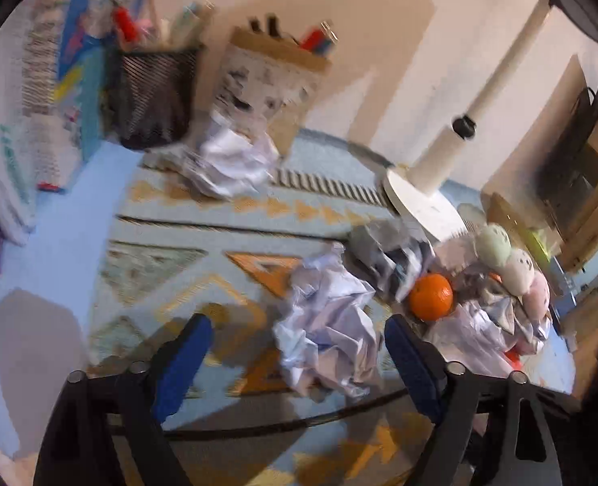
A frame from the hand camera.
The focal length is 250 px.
**Question:** Guess how far pixel (95,319) is from the lens. Give it in centimeters.
**Answer:** Approximately 9.1 cm.

**Question:** Guess how far the paper ball @ (235,162) is from the lens. Give it in centimeters.
**Answer:** Approximately 15.2 cm.

**Question:** Guess how far the cardboard pen holder @ (271,85) is from the lens. Give it in centimeters.
**Answer:** Approximately 15.5 cm.

**Question:** Guess how far the orange @ (431,297) is from the lens. Give it in centimeters.
**Answer:** Approximately 16.1 cm.

**Question:** Guess how far pixel (354,360) is from the lens. Give it in centimeters.
**Answer:** Approximately 11.5 cm.

